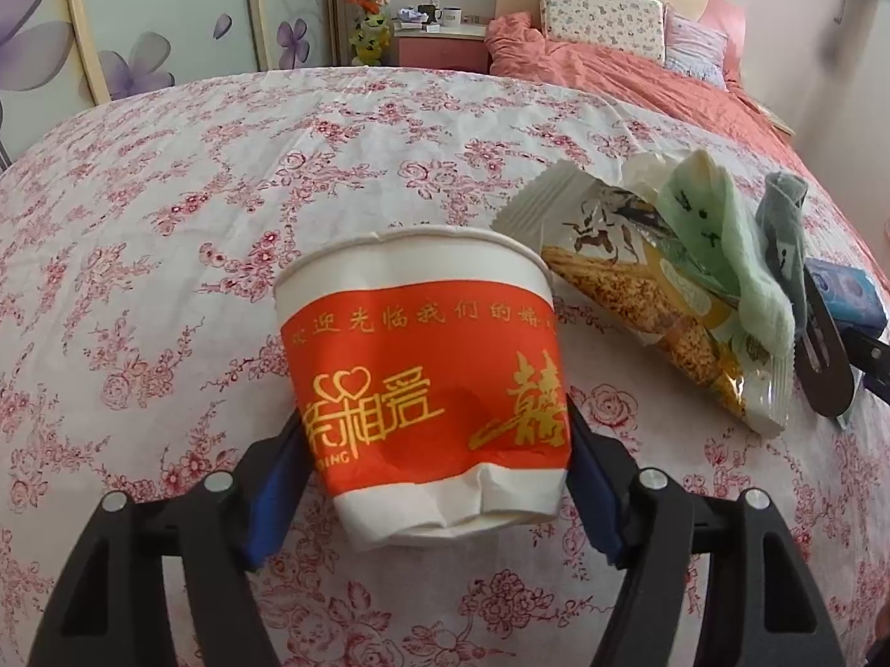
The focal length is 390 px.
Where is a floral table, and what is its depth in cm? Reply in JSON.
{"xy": [123, 275], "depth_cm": 15.5}
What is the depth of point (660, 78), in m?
1.261
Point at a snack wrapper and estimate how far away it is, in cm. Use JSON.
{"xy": [649, 301], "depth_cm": 12.3}
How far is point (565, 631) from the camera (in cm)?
8.0
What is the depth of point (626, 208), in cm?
13.0
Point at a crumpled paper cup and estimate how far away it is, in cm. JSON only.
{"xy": [421, 377], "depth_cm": 8.6}
